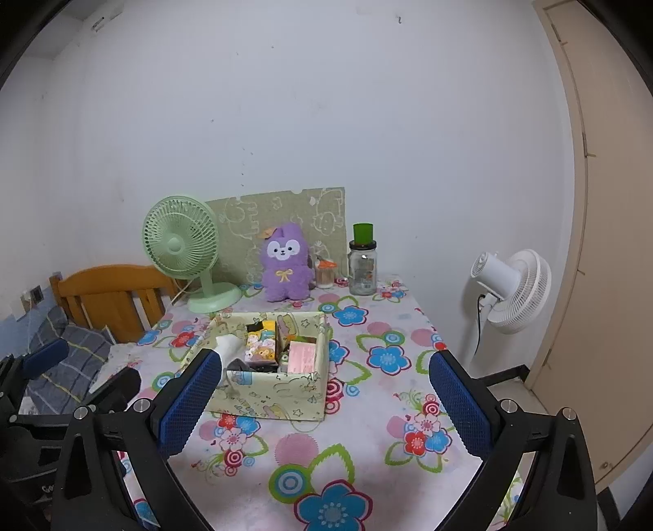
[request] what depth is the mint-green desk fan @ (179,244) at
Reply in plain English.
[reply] 51 centimetres or so.
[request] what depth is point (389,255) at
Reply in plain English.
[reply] 78 centimetres or so.
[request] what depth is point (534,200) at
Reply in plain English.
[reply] 70 centimetres or so.
